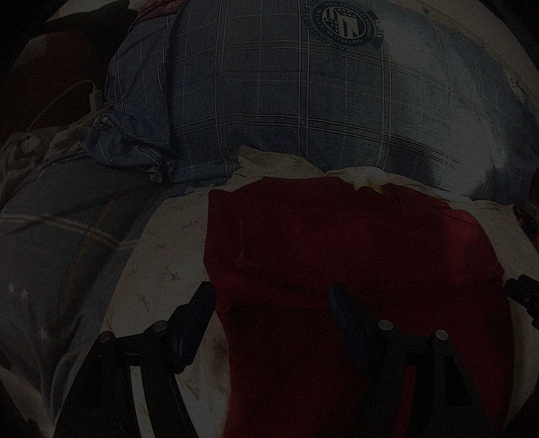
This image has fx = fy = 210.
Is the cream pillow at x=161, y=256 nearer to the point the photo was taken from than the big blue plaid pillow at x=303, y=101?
Yes
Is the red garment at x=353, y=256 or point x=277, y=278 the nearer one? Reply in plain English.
Measured from the camera, the closer of the red garment at x=353, y=256 and point x=277, y=278 is point x=277, y=278.
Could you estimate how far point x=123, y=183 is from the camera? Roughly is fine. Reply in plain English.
The distance between the lens and point x=123, y=183 is 288 mm.
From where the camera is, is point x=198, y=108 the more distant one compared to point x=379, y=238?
Yes
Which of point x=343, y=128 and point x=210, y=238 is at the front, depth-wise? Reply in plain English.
Of point x=343, y=128 and point x=210, y=238, the lower depth value goes to point x=210, y=238.
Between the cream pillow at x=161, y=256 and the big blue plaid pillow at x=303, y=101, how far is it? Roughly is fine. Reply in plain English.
The real-world distance between the big blue plaid pillow at x=303, y=101 and the cream pillow at x=161, y=256 is approximately 318 mm.
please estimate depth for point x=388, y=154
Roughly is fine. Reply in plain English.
From the lens, point x=388, y=154 is about 319 mm away.
